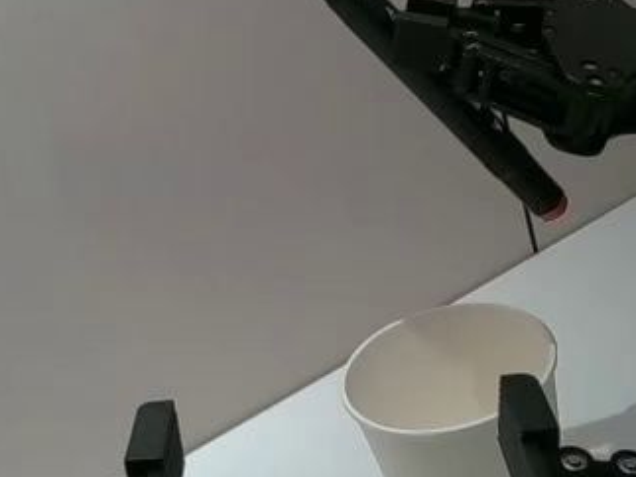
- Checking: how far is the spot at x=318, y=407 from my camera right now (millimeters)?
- 525 millimeters.
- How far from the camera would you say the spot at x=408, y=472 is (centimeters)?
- 31.2 centimeters.
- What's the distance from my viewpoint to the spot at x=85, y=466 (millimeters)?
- 492 millimeters.
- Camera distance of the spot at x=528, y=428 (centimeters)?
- 16.6 centimeters.
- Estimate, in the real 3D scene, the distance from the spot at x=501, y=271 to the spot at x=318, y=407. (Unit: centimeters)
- 18.9 centimeters.
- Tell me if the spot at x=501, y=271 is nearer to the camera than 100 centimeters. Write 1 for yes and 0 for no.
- 1
